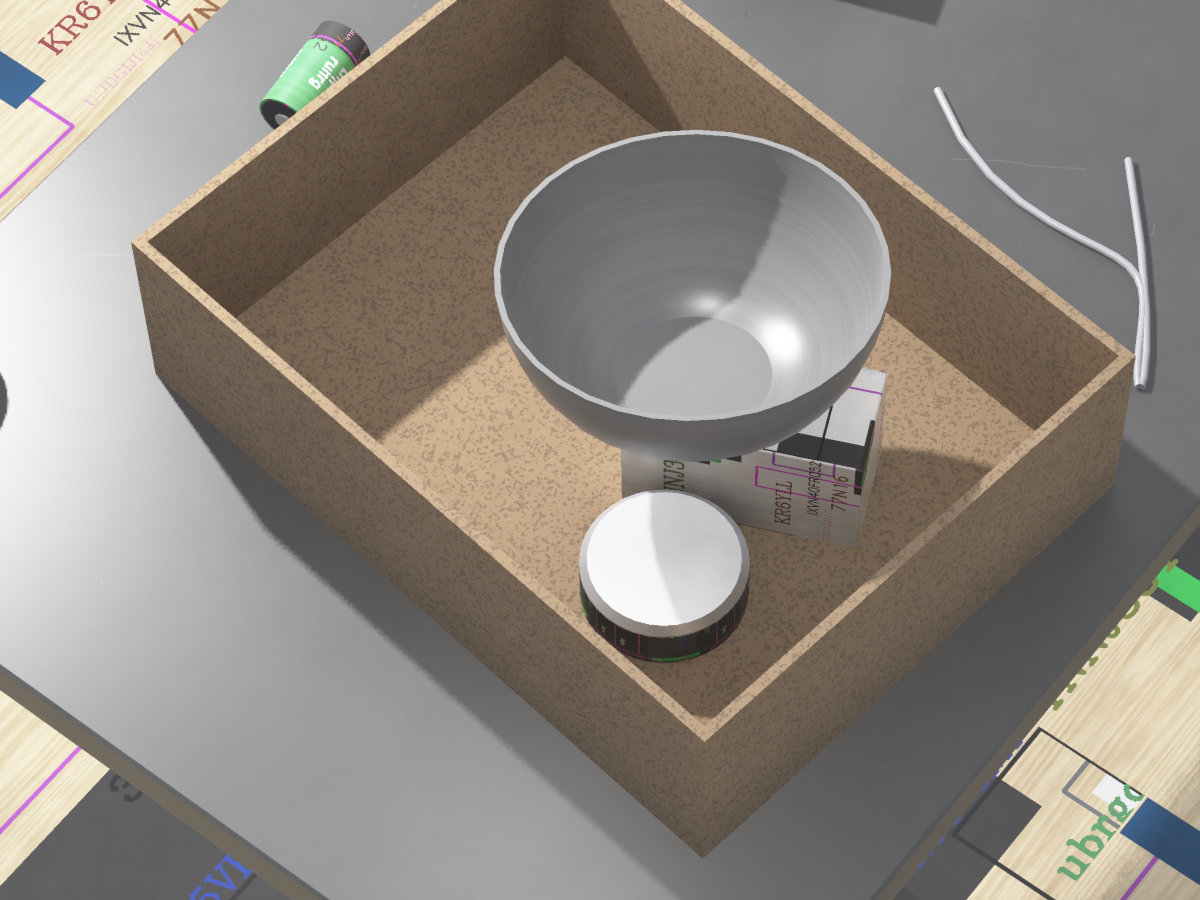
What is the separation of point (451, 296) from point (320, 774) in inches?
11.33

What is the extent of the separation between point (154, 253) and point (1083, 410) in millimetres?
465

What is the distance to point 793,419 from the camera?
201.4cm

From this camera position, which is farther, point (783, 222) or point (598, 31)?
point (598, 31)

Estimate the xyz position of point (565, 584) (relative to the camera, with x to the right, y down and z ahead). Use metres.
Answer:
(-0.017, 0.068, 2.147)

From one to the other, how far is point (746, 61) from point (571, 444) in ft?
0.71

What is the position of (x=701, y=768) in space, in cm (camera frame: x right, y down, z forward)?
(4.7, 14.9, 199.0)

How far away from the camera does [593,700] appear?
6.696ft

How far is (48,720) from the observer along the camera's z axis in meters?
2.14

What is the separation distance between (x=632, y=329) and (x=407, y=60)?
0.19 m

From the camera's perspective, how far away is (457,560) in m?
2.06

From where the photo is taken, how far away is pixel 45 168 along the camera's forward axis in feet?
11.08

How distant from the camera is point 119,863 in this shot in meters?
3.05

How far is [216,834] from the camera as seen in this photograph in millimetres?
2093

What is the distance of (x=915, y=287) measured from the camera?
2.19 m

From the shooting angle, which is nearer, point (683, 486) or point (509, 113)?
point (683, 486)

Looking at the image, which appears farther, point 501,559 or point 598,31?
point 598,31
